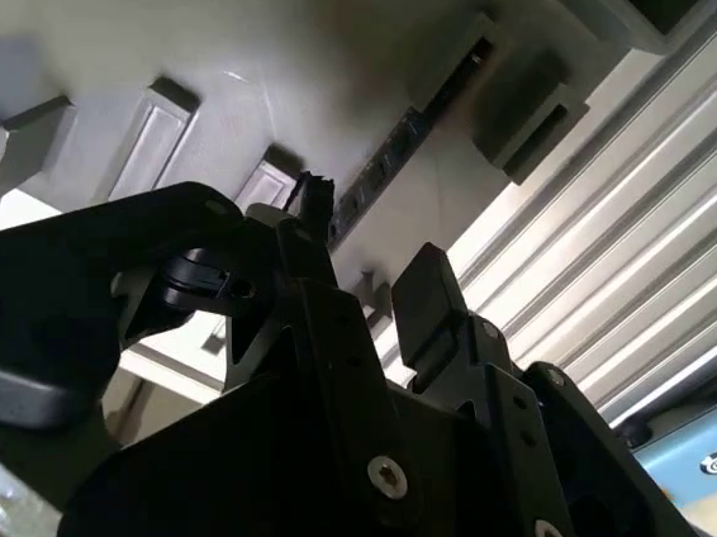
Seen from the camera, which is farther off, pixel (199, 119) or pixel (716, 243)?
Answer: pixel (716, 243)
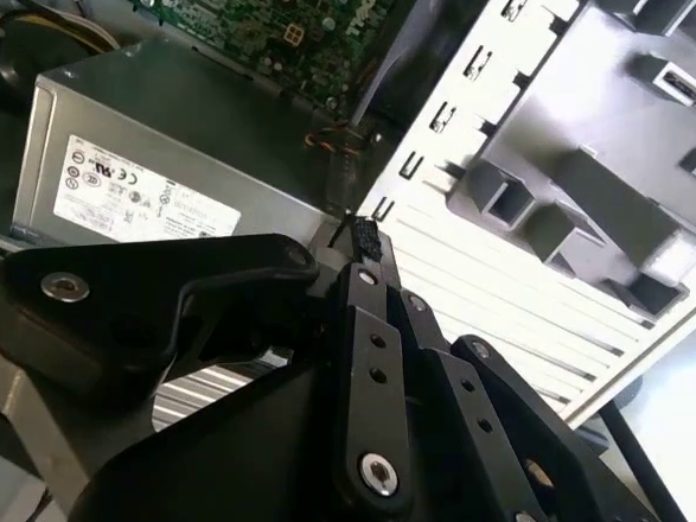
Seen from the camera, which is farther off, pixel (315, 207) or pixel (573, 23)?
Answer: pixel (573, 23)
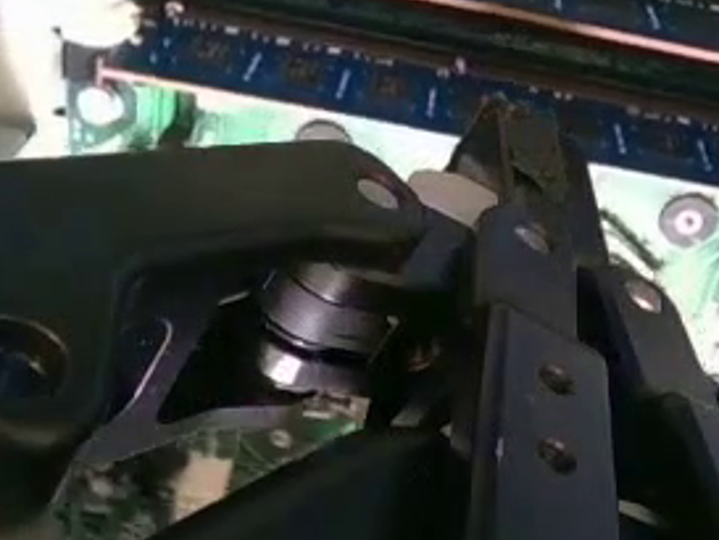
Seen from the camera, which is farther off, pixel (14, 90) or pixel (32, 196)?
Answer: pixel (14, 90)
